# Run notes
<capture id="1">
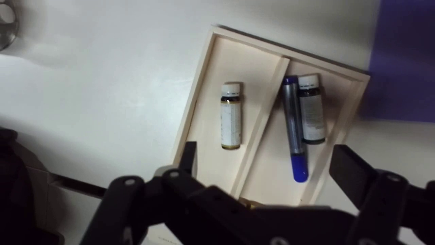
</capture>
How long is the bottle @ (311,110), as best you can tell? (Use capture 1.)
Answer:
8.0 cm.
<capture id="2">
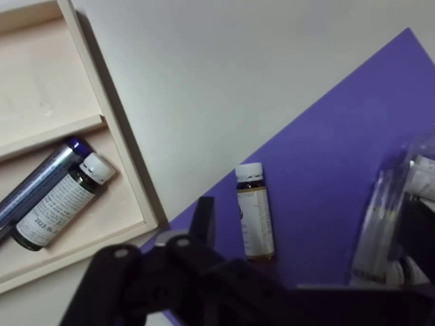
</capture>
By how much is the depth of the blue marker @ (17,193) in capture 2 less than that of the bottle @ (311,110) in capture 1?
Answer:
4.4 cm.
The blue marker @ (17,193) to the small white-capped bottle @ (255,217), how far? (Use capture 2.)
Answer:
17.0 cm.
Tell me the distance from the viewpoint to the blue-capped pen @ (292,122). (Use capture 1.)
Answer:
29.3 cm.
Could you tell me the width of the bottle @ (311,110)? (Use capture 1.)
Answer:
2.5 cm.
